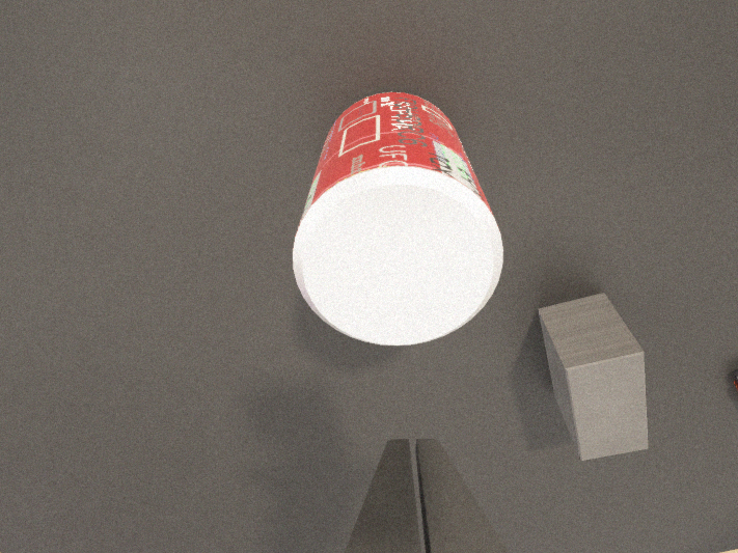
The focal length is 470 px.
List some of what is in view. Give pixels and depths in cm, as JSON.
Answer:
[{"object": "block", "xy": [596, 376], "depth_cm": 26.4}, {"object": "can", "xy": [395, 226], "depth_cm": 15.5}]

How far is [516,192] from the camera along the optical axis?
0.869ft

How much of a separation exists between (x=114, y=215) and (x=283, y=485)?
10.82 inches

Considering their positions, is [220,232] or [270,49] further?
[220,232]

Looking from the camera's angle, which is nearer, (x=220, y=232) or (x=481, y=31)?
(x=481, y=31)

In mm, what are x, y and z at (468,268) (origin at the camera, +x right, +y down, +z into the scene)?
(34, -3, 163)

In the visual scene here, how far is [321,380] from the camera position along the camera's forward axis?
34.9 centimetres

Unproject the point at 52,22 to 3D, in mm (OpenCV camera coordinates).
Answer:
(-149, -119, 223)

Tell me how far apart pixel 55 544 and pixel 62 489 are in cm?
10.7

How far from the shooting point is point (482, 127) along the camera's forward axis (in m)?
0.245

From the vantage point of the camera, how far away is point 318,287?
16.9 cm

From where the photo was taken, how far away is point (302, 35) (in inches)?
8.80

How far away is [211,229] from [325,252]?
5.74 inches

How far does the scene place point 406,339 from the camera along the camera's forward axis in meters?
0.182

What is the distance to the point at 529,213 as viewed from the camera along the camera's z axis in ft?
0.891

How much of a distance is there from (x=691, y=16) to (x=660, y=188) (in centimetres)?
8.5

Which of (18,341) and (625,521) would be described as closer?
(18,341)

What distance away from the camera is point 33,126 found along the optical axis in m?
0.250
